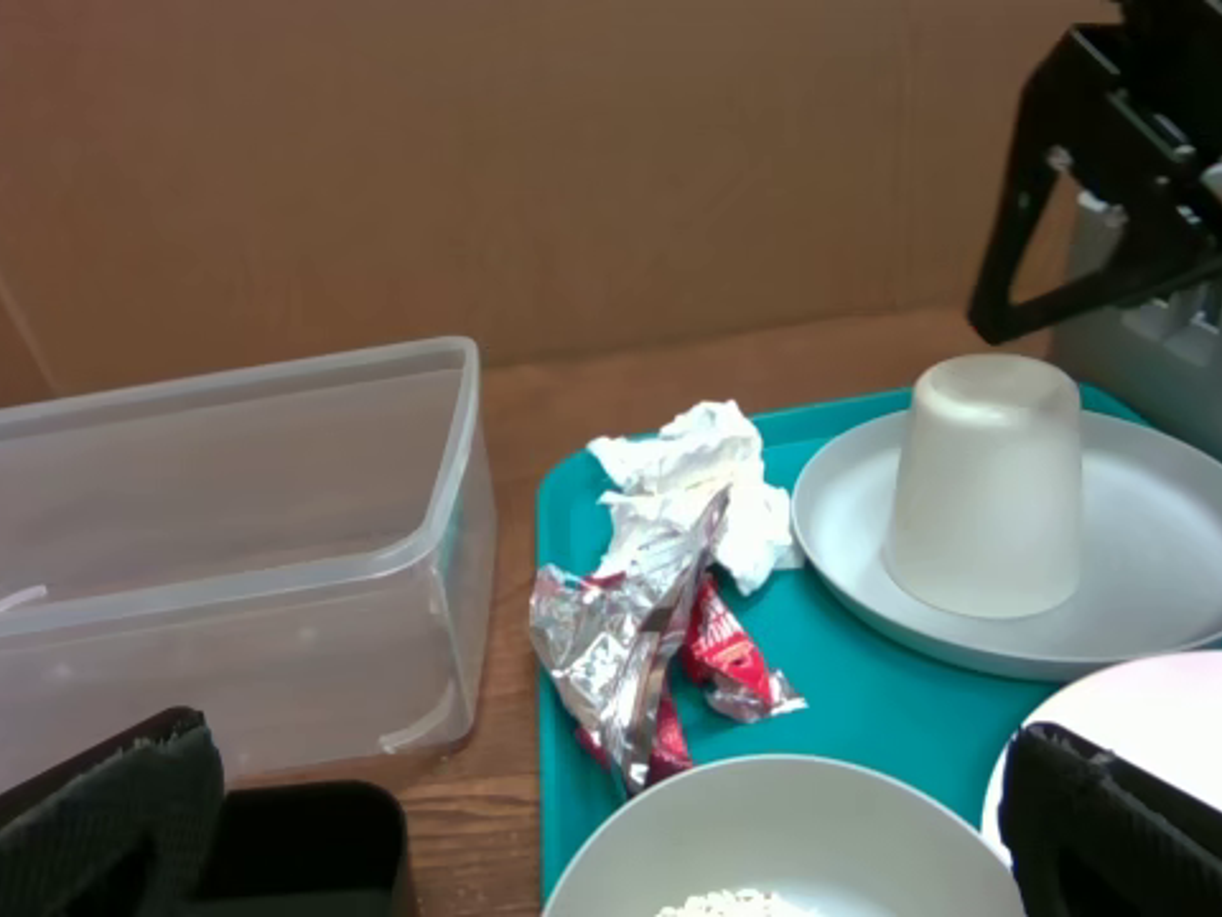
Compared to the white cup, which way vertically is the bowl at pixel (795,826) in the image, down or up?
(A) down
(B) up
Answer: A
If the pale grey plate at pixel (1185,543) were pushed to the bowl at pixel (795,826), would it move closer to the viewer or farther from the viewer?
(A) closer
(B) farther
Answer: A
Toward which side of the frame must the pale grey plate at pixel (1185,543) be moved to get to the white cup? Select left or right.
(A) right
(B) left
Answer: B
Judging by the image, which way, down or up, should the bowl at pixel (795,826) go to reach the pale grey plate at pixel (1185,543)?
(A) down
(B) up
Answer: B
